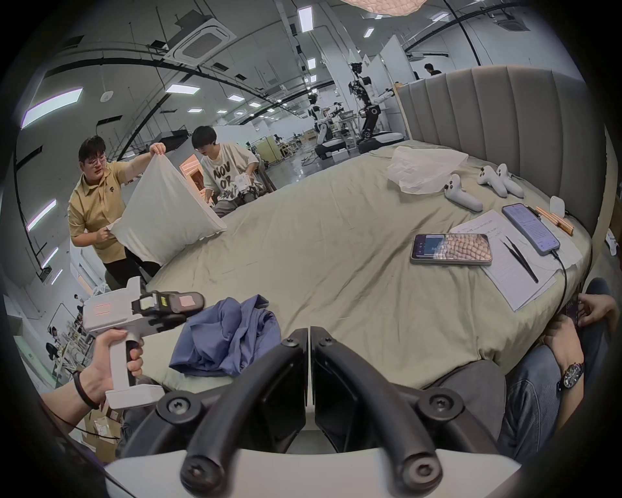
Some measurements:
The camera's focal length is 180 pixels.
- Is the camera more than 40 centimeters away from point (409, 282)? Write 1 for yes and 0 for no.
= 0
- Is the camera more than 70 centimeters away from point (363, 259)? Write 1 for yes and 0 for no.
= 0
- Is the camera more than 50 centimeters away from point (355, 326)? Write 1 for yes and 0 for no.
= 0
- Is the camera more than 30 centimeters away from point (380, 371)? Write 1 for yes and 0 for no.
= 0
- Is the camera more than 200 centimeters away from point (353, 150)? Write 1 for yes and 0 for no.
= 1
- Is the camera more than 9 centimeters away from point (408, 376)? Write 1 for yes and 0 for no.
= 1
